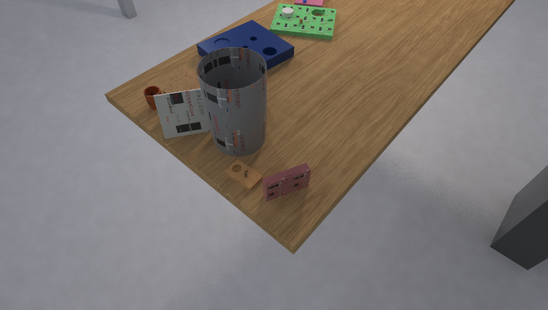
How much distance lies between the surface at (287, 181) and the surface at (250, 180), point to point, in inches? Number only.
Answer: 4
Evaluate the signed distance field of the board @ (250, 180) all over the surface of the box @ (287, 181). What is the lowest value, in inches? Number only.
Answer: 1
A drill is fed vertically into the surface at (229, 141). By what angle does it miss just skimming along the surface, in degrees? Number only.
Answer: 3
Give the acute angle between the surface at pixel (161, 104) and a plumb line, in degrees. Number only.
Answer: 21
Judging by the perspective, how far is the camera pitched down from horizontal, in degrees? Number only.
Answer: 51
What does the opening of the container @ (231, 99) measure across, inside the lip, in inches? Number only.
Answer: 5
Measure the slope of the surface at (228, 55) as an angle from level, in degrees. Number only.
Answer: 90
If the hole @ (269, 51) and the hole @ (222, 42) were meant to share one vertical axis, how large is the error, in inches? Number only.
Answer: 6
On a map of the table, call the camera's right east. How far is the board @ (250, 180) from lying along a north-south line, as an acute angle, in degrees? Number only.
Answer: 52
